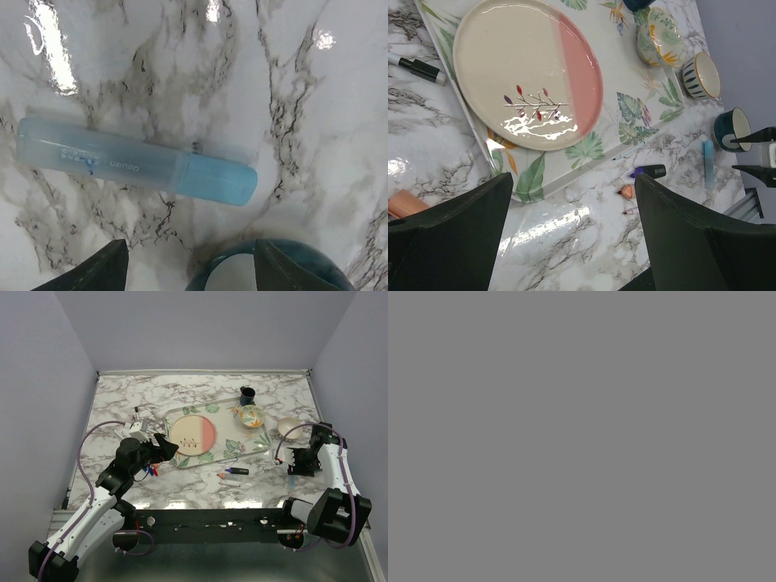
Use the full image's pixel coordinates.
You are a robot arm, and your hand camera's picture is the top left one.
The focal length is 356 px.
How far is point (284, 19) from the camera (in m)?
0.152
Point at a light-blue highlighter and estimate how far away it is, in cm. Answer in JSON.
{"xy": [103, 157], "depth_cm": 16.5}
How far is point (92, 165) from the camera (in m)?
0.166
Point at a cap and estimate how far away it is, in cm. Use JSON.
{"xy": [220, 176], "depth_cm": 18.2}
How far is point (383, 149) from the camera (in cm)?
20.7
